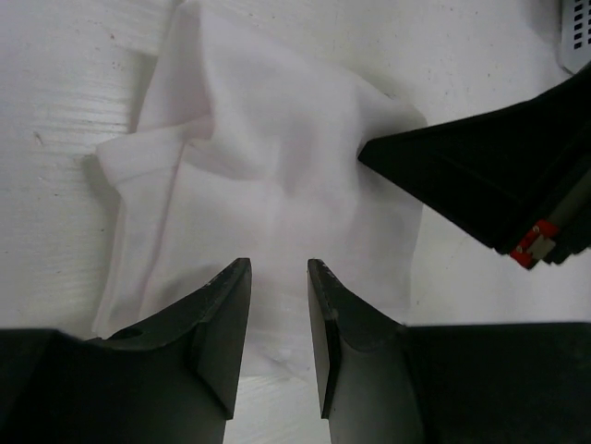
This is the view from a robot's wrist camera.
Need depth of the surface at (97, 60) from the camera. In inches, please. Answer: ~5.6 inches
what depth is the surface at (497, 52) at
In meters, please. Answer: ~0.340 meters
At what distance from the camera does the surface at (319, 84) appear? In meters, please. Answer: ~0.189 meters
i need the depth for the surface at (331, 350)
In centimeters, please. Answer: ~7.4 centimeters
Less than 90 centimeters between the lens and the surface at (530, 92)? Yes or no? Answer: Yes
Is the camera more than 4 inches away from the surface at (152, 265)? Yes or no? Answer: Yes
